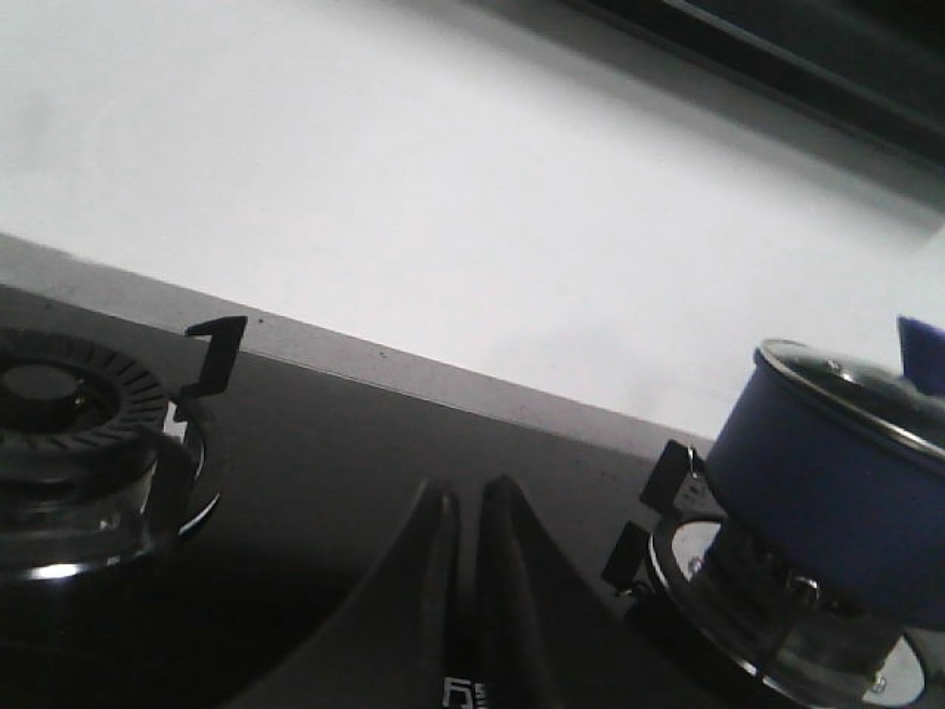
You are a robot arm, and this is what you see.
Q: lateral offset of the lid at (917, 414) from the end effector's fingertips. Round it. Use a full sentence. Centering the tool tip on the lid at (917, 414) calls for a sideways translation of 0.22m to the right.
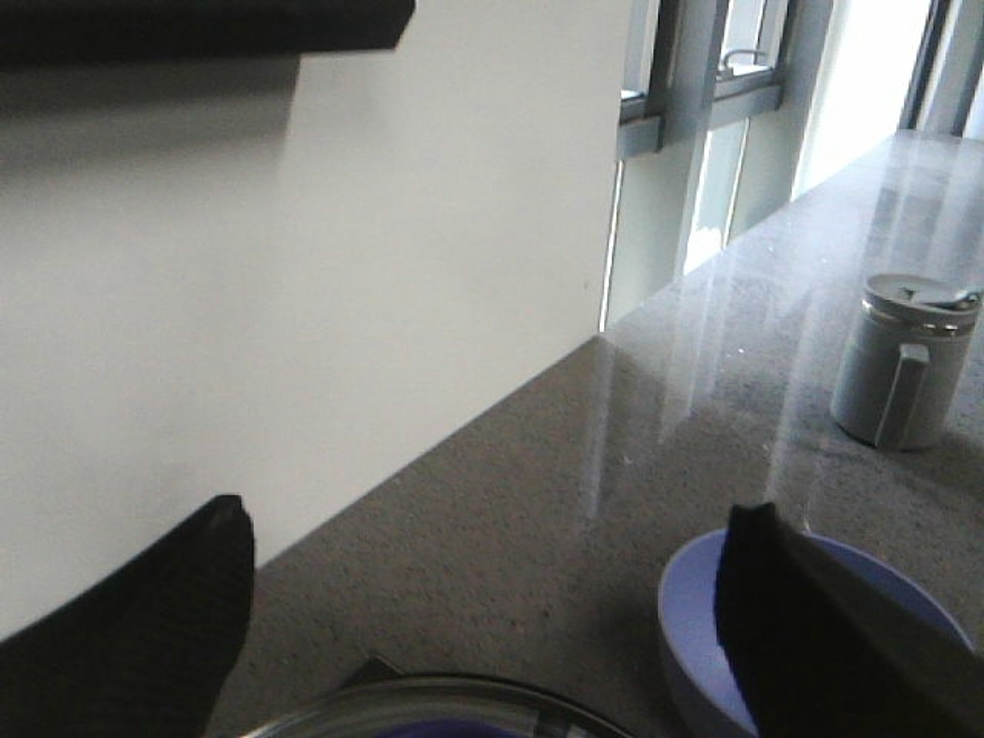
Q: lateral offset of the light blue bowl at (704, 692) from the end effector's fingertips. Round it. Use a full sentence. Centering the tool tip on the light blue bowl at (704, 692) calls for a sideways translation of 0.09m to the right.
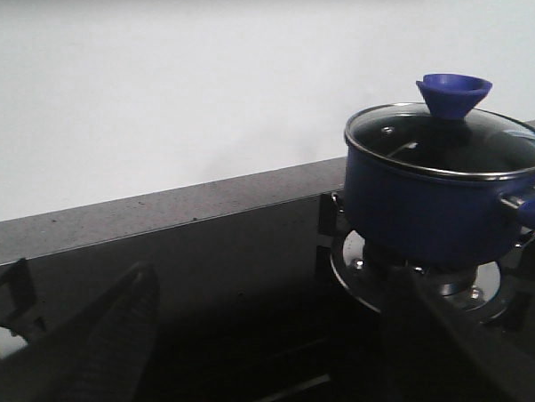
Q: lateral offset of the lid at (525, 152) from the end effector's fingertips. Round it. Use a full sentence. Centering the tool tip on the lid at (525, 152) calls for a sideways translation of 0.19m to the right.
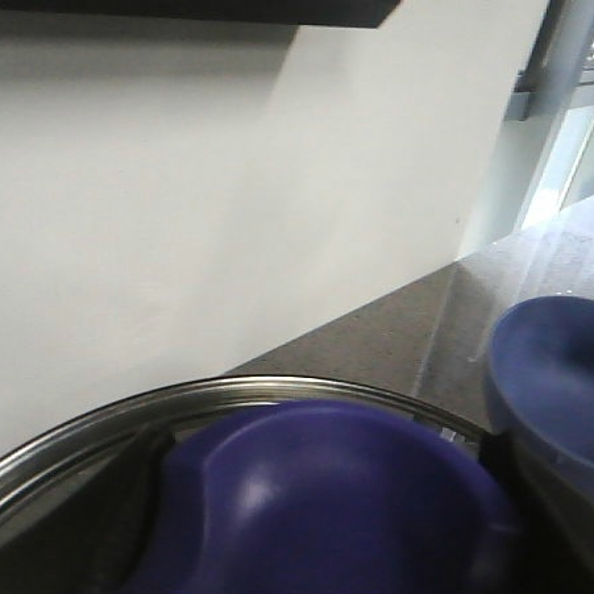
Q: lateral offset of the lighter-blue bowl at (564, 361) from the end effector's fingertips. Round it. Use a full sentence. Centering the tool tip on the lighter-blue bowl at (564, 361) calls for a sideways translation of 0.17m to the right.
